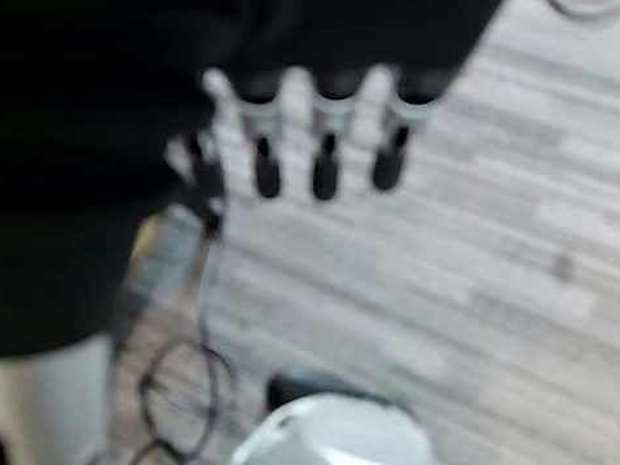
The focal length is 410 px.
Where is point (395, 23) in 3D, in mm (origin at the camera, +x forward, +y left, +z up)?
(82, -16, 40)

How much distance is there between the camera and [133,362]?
1.792 ft

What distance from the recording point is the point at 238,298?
0.563 metres

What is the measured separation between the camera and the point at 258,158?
0.489 feet

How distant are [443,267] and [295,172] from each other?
248mm

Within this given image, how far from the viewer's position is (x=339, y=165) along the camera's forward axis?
158 millimetres

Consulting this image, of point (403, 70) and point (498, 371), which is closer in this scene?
point (403, 70)

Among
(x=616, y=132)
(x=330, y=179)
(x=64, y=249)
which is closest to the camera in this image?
(x=64, y=249)

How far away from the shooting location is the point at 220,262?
0.579 m

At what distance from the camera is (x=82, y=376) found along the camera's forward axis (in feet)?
0.268

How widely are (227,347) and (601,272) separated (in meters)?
0.500

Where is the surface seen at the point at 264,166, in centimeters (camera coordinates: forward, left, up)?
(15.2, 1.7, 2.4)

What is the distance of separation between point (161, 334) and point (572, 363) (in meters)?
0.536

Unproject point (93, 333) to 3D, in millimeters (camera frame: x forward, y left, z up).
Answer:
(77, 42, -20)

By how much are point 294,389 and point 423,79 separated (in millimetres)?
488

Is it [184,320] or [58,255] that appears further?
[184,320]

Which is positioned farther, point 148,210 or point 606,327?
point 606,327

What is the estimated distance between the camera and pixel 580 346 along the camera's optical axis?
0.519 m

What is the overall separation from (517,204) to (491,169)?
2.37 inches

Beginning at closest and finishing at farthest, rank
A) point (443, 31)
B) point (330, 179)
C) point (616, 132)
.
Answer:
point (443, 31), point (330, 179), point (616, 132)

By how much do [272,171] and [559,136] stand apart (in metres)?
0.587

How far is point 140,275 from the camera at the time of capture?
0.581 m

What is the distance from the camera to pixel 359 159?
0.610m
